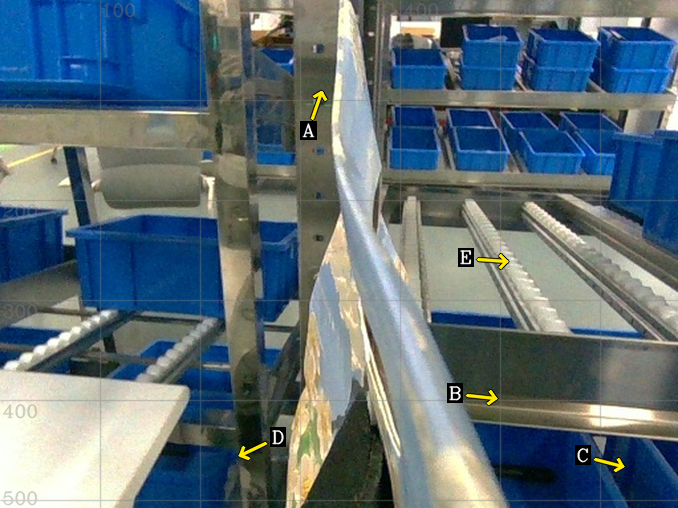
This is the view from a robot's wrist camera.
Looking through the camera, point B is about 506 mm away.
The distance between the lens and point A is 522 mm.
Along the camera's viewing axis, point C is 995 mm out.
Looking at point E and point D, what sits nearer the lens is point D.
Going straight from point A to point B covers 338 mm.
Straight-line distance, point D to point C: 741 mm.
